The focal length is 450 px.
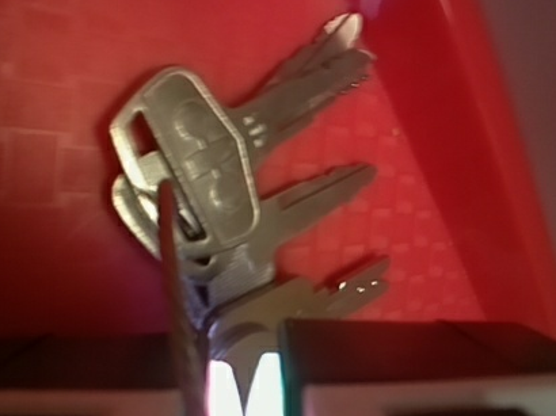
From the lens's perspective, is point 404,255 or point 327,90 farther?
point 404,255

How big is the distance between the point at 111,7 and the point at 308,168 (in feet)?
0.167

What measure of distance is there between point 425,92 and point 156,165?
0.222 ft

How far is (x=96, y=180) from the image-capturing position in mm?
76

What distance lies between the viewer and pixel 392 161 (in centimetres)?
11.7

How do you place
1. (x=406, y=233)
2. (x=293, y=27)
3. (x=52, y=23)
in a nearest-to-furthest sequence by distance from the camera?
(x=52, y=23) < (x=293, y=27) < (x=406, y=233)

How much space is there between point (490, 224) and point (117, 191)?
101mm

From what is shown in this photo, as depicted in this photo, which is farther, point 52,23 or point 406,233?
point 406,233

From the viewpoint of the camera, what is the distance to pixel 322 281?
10.7cm

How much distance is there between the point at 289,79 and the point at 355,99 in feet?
0.070

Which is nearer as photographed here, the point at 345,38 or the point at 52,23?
the point at 52,23

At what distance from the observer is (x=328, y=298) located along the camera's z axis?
10.5 cm

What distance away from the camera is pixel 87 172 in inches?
2.95

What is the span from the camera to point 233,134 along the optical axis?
0.081 m

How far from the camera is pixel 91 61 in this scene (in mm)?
73

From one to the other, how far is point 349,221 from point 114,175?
5.8 centimetres

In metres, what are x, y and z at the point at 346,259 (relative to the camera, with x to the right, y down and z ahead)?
(0.017, 0.013, 0.112)

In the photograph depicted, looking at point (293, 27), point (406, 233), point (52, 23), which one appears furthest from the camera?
point (406, 233)

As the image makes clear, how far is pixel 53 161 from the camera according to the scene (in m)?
0.071

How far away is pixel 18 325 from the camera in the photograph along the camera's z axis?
0.235ft

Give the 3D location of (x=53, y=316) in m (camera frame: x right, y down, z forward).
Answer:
(-0.039, 0.019, 0.075)

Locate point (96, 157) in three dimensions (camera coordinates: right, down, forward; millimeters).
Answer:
(-31, -9, 75)
